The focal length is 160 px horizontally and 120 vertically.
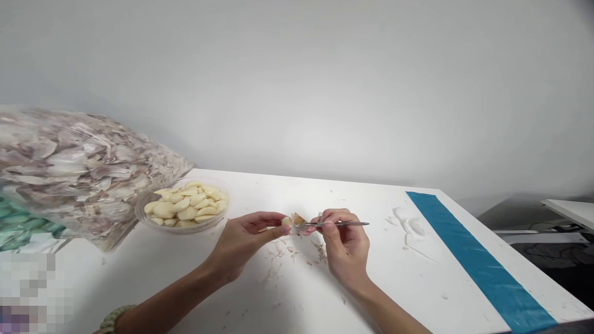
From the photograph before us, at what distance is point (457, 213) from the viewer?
0.502 metres

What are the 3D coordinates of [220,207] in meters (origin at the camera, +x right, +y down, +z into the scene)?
(-0.126, 0.089, 0.259)

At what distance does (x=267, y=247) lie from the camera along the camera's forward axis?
0.904 ft

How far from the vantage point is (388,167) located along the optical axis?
0.901 meters

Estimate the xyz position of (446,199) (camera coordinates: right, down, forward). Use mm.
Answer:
(502, 148, 553)

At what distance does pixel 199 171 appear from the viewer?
1.353ft

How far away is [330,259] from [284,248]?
0.402 ft

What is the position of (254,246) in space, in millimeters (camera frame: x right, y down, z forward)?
(-51, 128, 186)

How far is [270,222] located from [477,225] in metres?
0.616

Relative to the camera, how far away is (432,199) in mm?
531

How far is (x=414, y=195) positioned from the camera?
528 millimetres

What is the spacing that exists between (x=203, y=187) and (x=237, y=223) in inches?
5.42

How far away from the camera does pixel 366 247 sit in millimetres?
190

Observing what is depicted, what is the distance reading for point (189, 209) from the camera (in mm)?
240

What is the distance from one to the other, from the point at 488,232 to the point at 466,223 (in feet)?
0.172

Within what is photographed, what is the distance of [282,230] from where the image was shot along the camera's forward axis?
21.3 centimetres
